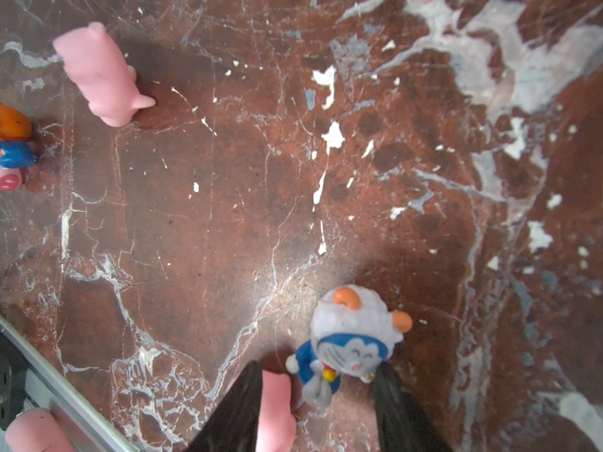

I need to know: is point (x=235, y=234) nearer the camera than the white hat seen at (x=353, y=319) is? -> no
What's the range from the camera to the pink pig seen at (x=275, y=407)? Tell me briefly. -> I'd estimate 11.0 cm.
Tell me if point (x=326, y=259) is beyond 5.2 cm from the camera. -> yes
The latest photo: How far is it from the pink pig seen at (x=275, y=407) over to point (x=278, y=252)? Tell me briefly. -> Somewhere around 6.3 cm.
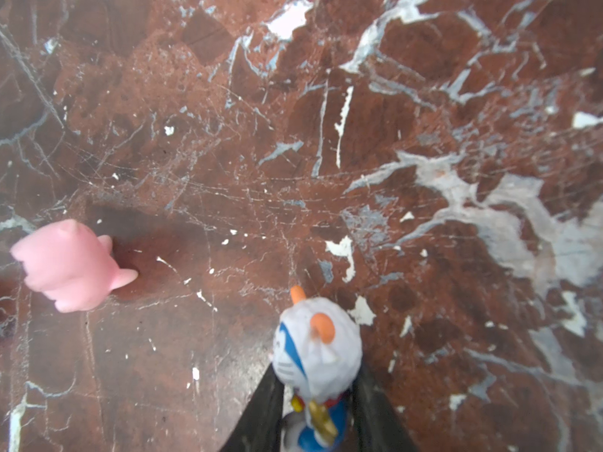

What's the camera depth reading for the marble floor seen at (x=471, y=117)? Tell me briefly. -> I'd estimate 8.9 cm.
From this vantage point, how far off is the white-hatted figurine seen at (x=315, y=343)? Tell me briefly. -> The white-hatted figurine seen at (x=315, y=343) sits about 7.4 cm away.
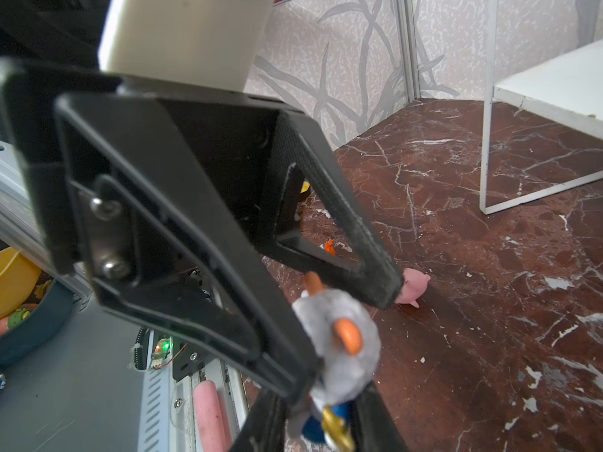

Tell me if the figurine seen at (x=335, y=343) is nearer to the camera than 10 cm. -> yes
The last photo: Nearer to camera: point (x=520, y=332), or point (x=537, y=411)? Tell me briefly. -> The closer one is point (x=537, y=411).
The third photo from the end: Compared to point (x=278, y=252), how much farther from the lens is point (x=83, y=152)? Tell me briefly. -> About 6.8 cm.
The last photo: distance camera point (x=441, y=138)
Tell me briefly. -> Point (x=441, y=138) sits about 53.8 cm away.
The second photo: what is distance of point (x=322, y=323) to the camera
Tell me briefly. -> The camera is 7.6 cm from point (x=322, y=323).
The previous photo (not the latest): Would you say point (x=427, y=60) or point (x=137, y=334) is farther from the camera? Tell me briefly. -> It would be point (x=137, y=334).
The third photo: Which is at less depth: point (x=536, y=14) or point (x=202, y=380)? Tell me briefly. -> The nearer one is point (x=202, y=380).
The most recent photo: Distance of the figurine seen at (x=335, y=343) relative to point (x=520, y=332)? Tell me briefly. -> About 26.7 cm, straight-line.
